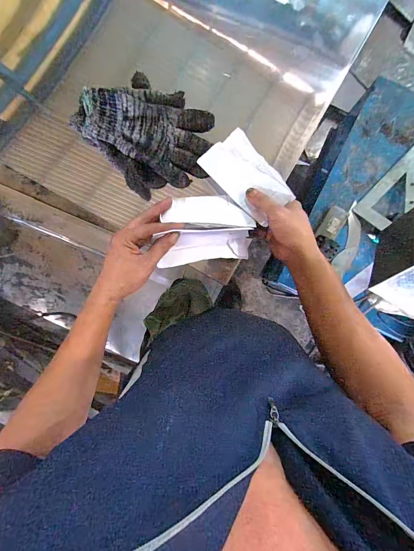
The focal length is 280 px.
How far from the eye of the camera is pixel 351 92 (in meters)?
1.326

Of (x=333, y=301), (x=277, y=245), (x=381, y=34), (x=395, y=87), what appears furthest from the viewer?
(x=381, y=34)

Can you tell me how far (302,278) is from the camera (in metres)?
0.418

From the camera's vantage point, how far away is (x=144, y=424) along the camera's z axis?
0.389 meters

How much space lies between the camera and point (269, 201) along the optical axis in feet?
1.398

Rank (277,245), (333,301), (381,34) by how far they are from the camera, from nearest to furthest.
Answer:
(333,301) < (277,245) < (381,34)

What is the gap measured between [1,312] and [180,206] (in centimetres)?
153.1

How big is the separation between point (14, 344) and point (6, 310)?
0.186m

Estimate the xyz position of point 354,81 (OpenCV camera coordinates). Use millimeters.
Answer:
(680, -898, 1311)

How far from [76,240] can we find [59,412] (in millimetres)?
1286

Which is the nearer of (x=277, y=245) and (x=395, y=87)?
(x=277, y=245)

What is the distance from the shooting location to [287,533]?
0.154m

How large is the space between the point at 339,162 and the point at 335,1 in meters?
0.491

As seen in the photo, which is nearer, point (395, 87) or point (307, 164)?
point (395, 87)

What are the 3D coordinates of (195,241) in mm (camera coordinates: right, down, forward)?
(-19, -55, 455)

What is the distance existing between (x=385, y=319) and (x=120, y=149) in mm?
883

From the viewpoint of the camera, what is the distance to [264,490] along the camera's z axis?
0.560 feet

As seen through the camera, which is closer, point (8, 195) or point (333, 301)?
point (333, 301)

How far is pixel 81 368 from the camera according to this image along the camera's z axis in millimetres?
370

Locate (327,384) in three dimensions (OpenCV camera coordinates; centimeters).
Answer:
(16.2, 14.7, 38.3)

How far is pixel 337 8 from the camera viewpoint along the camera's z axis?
50.5 centimetres

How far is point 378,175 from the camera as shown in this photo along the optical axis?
2.982 ft

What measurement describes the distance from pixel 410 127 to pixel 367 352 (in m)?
0.888
